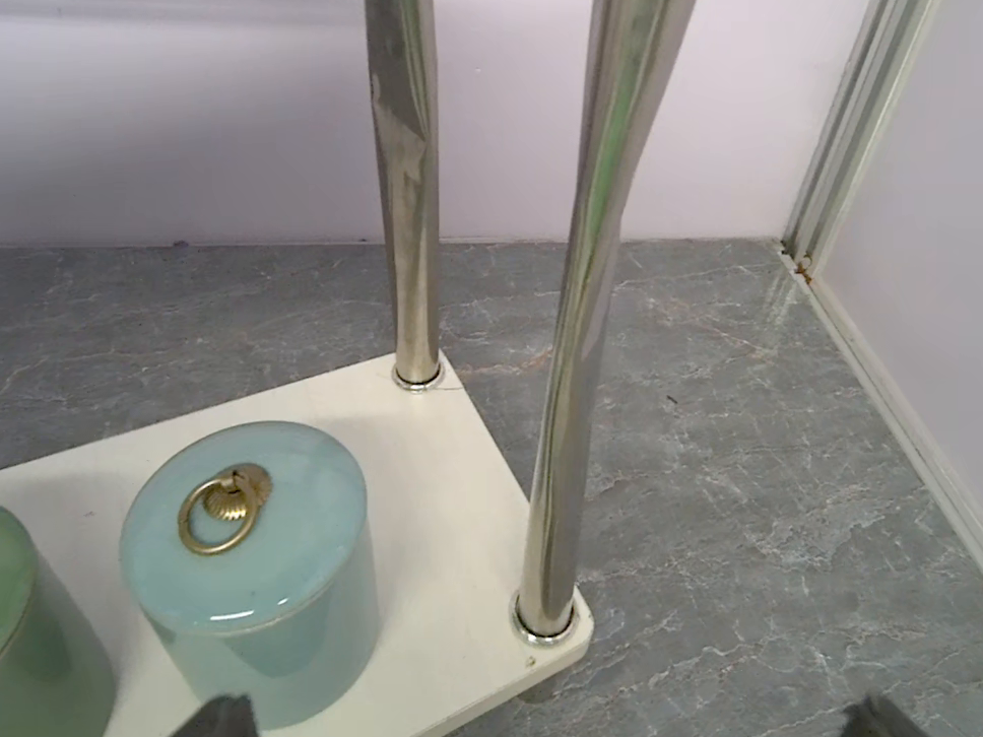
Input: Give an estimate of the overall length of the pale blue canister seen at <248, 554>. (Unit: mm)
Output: 109 mm.
